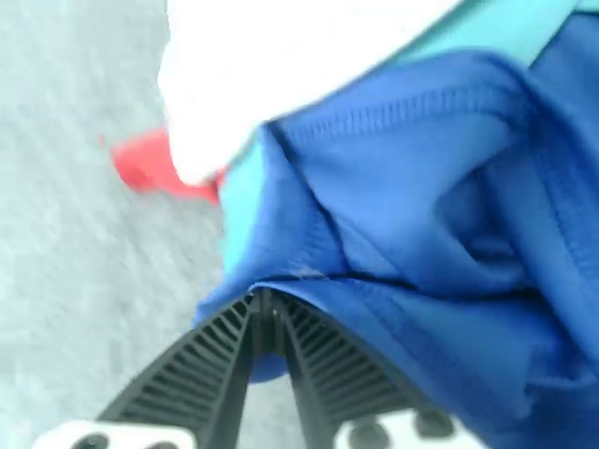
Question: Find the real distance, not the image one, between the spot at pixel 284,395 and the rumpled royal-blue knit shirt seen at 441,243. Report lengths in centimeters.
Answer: Approx. 9.1 cm.

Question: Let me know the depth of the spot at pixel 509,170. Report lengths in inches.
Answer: Approx. 4.5 in.

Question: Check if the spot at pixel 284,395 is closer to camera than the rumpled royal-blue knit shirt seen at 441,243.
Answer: No.

